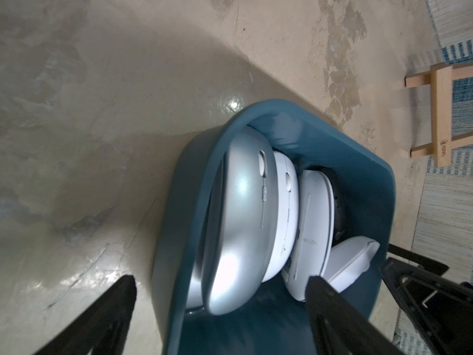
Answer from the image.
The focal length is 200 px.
### the silver mouse @ column 240, row 221 less than 5 centimeters from the end effector fingertips
yes

